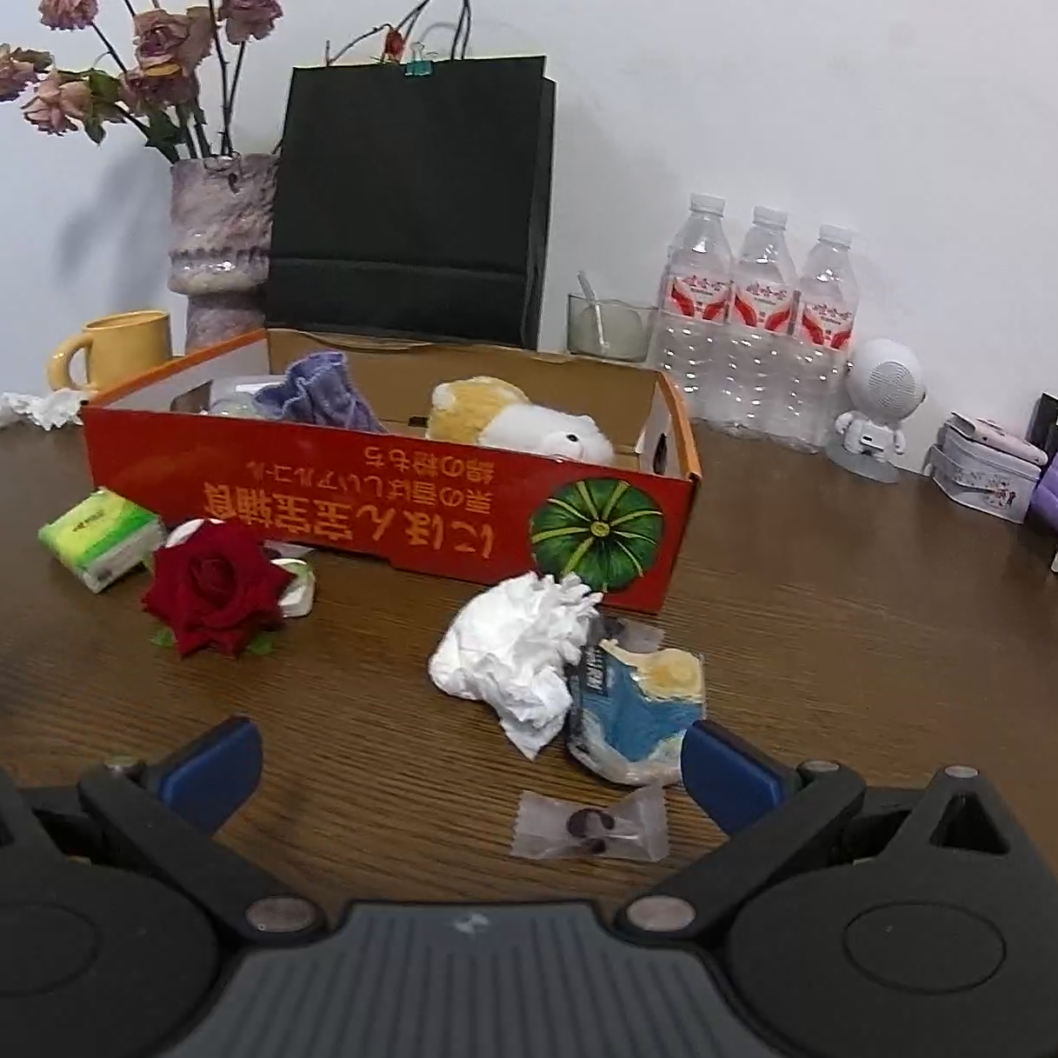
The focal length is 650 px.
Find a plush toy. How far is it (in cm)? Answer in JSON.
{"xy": [483, 409], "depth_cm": 39.6}
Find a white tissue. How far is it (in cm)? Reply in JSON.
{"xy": [503, 652], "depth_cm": 23.0}
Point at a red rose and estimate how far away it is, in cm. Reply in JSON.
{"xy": [218, 589], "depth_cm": 24.6}
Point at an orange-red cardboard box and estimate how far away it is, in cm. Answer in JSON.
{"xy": [483, 515], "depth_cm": 29.4}
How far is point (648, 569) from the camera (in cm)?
29.0
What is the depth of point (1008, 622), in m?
0.325
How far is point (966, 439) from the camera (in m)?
0.497
